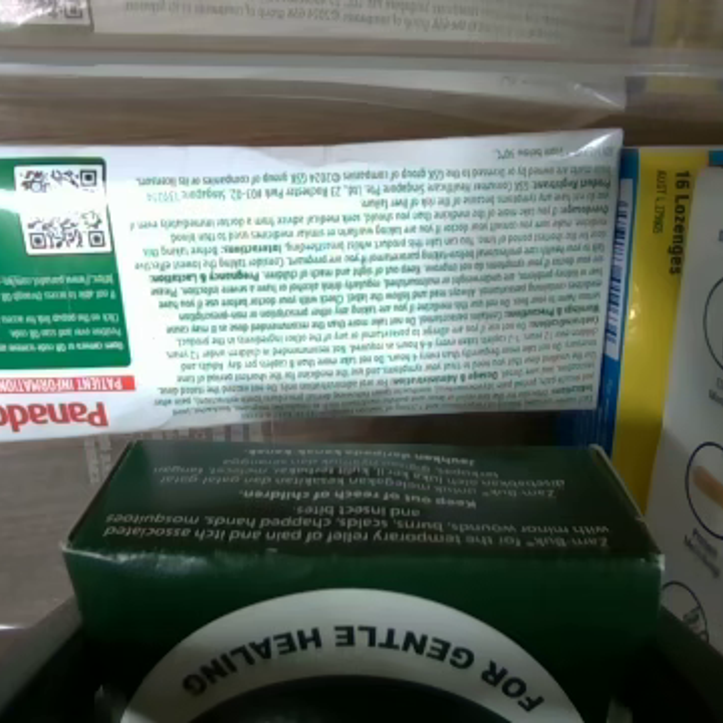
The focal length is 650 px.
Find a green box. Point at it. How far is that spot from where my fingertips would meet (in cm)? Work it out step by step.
Where the fingertips would meet: at (361, 593), depth ≈ 9.5 cm
Green box: at (360, 581), depth ≈ 6.6 cm
Forward = object depth - fingertip depth = 6.6 - 9.5 = -2.9 cm
Right of the fingertips ≈ 0.0 cm
Down from the fingertips ≈ -1.2 cm
Straight-line distance = √(forward² + right² + down²) = √((-2.9)² + 0.0² + (-1.2)²) = 3.1 cm
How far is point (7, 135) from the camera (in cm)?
12.8
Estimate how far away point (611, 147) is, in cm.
10.6
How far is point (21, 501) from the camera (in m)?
0.150
